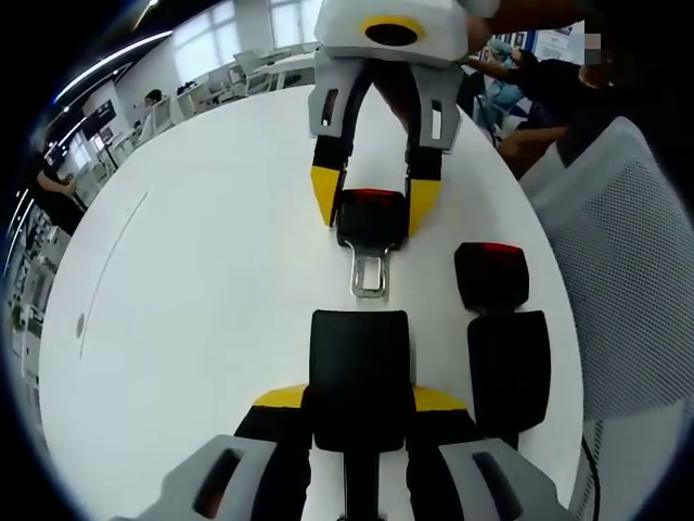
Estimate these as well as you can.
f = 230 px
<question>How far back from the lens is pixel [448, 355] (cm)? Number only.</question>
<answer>13.6</answer>
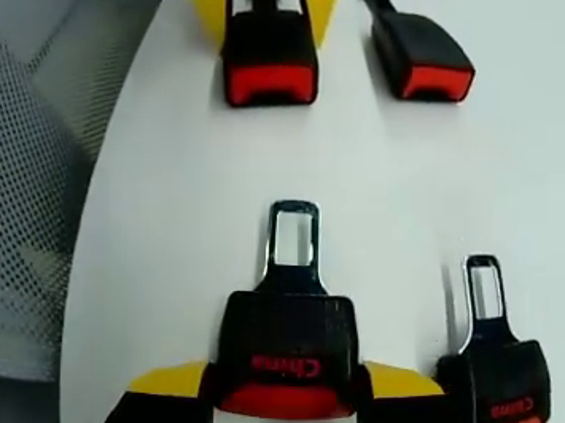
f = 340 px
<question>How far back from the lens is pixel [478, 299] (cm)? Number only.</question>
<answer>14.0</answer>
